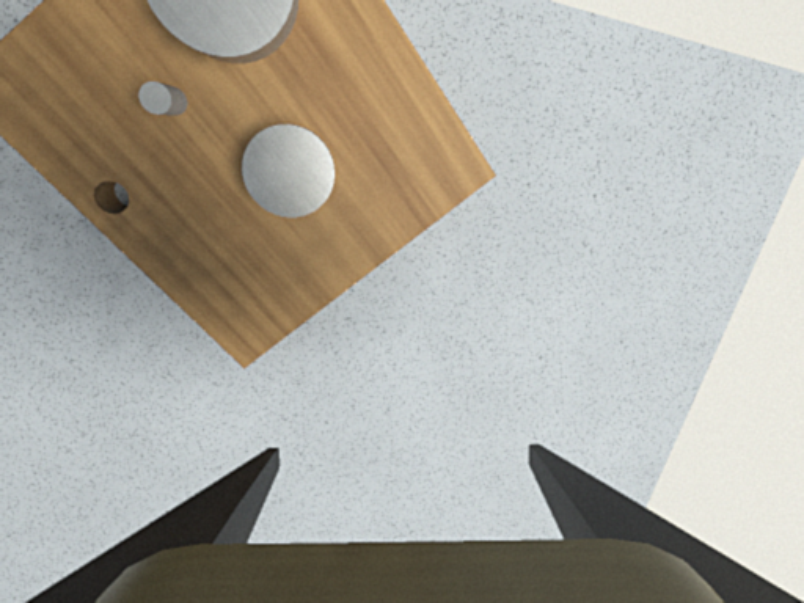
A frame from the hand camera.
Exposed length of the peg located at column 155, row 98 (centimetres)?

2.1 centimetres.

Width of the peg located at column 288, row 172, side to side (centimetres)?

3.7 centimetres.

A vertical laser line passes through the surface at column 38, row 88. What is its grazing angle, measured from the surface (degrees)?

90°.

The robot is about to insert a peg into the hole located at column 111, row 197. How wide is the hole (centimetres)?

1.4 centimetres.

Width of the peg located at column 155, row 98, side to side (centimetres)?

1.1 centimetres.

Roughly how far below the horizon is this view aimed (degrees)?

69°.

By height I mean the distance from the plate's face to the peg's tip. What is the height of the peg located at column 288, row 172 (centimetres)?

1.4 centimetres.

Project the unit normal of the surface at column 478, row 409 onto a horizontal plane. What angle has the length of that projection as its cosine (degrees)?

90°.

